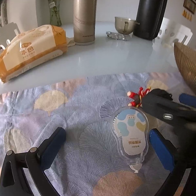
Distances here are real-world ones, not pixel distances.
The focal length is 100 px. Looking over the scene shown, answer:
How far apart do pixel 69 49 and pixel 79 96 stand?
0.635 feet

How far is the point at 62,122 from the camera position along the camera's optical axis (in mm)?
120

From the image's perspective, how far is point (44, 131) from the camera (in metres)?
0.110

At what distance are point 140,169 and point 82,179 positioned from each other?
6.5 centimetres

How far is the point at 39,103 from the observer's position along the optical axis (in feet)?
0.447

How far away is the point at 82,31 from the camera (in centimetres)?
24.6

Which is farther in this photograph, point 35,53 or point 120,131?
point 35,53

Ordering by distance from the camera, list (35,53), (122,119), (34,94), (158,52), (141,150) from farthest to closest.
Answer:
(158,52) > (35,53) > (34,94) > (122,119) > (141,150)

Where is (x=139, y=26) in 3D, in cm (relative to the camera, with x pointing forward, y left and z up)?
(34.6, -18.5, 33.5)

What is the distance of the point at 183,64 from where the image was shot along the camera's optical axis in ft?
0.466

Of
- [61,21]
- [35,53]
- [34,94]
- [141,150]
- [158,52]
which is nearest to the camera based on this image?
[141,150]

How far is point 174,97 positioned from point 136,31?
395 millimetres

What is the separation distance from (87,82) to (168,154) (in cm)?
15.1

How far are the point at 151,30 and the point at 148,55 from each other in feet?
0.688

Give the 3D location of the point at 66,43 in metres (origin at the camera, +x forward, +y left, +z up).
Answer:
(0.212, 0.079, 0.133)

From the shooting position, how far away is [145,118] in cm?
11.2

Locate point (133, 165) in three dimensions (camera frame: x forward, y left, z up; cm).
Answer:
(8.7, -3.8, -7.4)

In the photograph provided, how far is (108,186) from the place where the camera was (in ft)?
0.247

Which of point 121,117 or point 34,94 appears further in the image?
point 34,94

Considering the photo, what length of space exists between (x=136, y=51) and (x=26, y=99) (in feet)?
1.017

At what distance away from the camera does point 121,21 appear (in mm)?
328

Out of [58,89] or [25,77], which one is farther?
[25,77]

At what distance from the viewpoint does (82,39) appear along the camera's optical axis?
26.5 cm
